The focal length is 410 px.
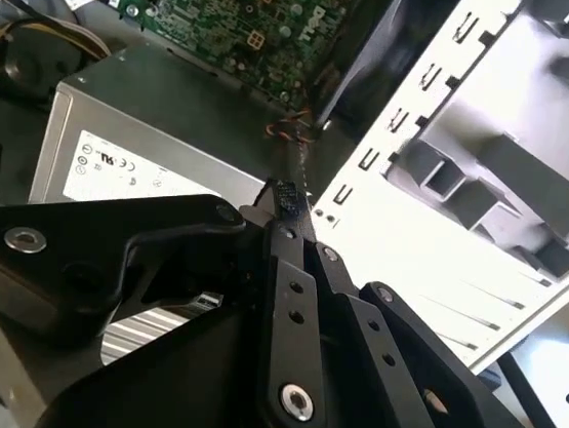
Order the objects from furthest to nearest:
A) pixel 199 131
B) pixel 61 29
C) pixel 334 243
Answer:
1. pixel 334 243
2. pixel 61 29
3. pixel 199 131

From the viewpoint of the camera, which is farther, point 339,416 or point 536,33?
point 536,33

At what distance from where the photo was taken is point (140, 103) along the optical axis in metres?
0.218

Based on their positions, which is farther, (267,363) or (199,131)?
(199,131)

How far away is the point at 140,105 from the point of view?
0.215m

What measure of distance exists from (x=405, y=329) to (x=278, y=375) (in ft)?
0.163

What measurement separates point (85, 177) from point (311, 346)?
0.605ft

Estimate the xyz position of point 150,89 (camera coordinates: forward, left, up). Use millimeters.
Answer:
(239, 80, 74)

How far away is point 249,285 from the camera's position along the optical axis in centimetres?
10.2

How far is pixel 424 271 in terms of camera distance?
1.485 ft

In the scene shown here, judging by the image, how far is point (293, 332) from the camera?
77 millimetres

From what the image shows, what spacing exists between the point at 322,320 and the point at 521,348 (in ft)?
6.478

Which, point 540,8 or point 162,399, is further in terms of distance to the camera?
point 540,8

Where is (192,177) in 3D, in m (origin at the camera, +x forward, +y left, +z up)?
(0.217, 0.050, 0.020)

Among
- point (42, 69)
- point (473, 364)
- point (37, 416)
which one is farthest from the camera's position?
point (473, 364)

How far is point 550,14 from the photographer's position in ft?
0.994

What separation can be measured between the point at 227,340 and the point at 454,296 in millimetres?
454

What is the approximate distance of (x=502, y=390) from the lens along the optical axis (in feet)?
6.202

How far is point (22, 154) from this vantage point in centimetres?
26.8

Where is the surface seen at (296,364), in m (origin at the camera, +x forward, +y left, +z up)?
(0.070, -0.002, -0.026)

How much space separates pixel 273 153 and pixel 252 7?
125mm

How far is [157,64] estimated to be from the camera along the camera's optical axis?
0.285 m

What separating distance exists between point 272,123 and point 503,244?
29.2 cm
